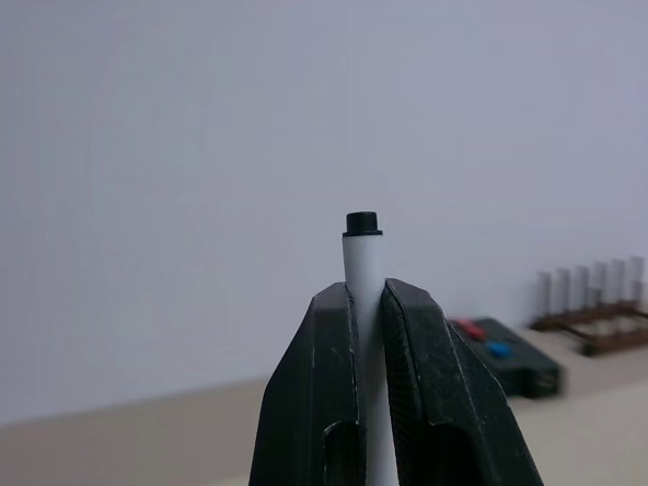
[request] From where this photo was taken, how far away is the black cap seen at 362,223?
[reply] 98 mm
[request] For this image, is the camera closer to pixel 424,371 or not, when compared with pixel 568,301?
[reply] yes
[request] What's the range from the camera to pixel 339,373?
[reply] 64 mm
